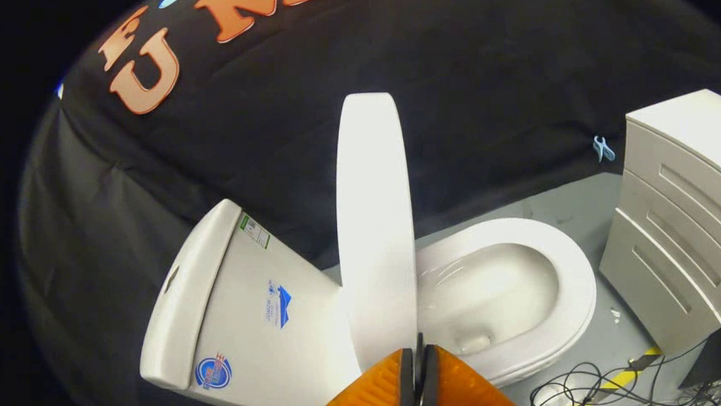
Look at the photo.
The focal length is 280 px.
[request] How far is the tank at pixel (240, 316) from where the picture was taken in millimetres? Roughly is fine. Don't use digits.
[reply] three hundred forty-four millimetres
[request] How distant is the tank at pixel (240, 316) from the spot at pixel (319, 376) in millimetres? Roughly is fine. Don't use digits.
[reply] one hundred seventy-five millimetres
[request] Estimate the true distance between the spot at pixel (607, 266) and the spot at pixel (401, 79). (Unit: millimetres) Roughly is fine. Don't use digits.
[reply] nine hundred twenty-five millimetres
